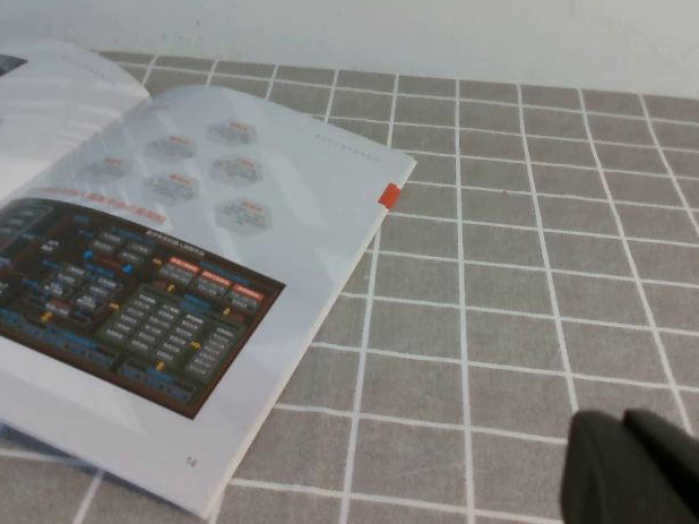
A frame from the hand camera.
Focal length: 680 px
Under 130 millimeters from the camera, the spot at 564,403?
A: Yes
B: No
B: No
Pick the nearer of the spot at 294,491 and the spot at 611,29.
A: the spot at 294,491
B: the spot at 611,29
A: the spot at 294,491
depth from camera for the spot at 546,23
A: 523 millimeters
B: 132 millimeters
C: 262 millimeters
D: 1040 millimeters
A: 523 millimeters
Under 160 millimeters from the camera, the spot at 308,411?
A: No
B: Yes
A: No
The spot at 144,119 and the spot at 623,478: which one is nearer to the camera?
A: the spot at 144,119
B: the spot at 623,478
B: the spot at 623,478
